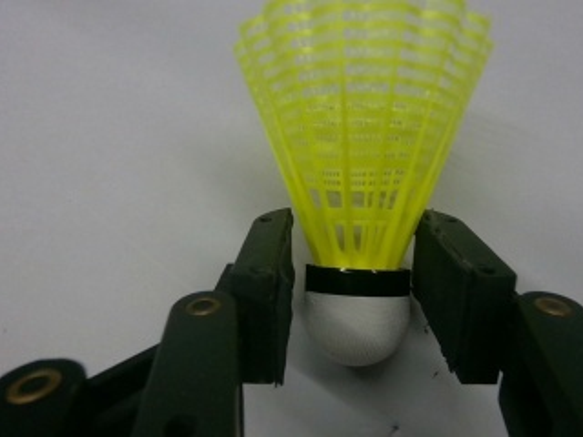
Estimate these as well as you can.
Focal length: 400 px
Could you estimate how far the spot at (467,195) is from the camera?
11.9 cm

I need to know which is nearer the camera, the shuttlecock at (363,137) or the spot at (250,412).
the shuttlecock at (363,137)

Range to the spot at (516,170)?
12.0 cm

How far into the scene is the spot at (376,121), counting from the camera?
7.4 cm

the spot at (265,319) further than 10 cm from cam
no

